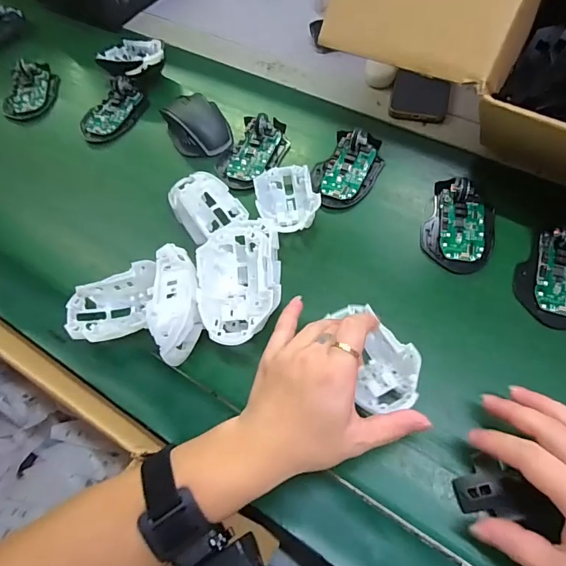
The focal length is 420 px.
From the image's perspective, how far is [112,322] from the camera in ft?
1.412

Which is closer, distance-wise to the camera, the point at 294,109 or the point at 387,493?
the point at 387,493

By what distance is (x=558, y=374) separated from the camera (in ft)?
1.192

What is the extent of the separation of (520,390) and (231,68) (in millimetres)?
571

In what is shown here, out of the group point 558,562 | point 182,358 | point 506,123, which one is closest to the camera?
point 558,562

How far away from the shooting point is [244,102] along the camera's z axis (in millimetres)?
584

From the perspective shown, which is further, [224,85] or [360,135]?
[224,85]

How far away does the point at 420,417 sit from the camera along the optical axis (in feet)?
1.023

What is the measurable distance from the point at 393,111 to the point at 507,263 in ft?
0.827

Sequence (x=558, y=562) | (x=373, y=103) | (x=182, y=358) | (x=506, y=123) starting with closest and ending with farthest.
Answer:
(x=558, y=562)
(x=182, y=358)
(x=506, y=123)
(x=373, y=103)

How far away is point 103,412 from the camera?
1.248 ft

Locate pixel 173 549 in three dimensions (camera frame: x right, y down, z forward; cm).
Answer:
(-6.8, 17.1, 27.5)

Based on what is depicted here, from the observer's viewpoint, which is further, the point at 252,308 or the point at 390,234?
the point at 390,234

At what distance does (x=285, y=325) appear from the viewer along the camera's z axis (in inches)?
13.94

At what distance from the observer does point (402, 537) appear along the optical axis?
1.049 feet

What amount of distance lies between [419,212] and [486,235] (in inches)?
2.95

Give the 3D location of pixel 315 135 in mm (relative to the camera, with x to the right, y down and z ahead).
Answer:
(45, -194, 542)

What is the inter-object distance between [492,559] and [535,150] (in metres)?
0.407

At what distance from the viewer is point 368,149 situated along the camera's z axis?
50.0 centimetres

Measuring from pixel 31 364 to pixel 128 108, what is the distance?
1.219ft

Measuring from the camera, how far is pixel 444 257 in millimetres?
424

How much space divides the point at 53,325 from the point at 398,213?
1.285ft

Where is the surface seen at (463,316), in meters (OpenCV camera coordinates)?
(0.182, 0.033, 0.402)
